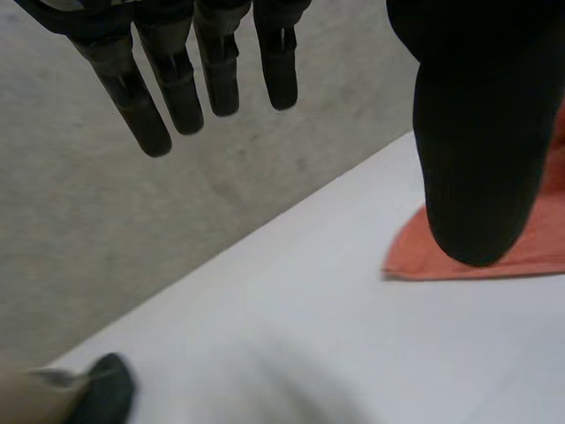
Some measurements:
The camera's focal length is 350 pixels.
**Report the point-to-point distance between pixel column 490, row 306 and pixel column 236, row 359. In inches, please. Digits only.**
9.3

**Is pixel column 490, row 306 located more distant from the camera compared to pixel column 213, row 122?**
no

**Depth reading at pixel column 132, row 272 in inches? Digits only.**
24.4

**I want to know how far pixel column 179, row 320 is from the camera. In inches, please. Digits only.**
19.4

